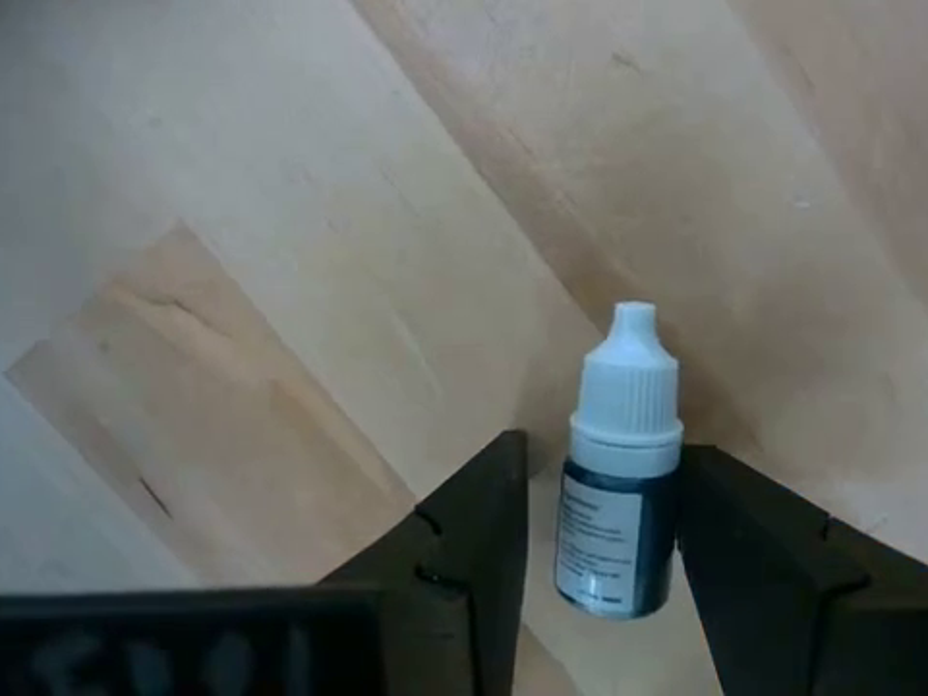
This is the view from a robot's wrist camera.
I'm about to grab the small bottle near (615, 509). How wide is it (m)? 0.017 m
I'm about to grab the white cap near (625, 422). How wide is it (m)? 0.015 m
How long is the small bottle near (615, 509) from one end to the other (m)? 0.049 m
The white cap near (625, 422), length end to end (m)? 0.026 m
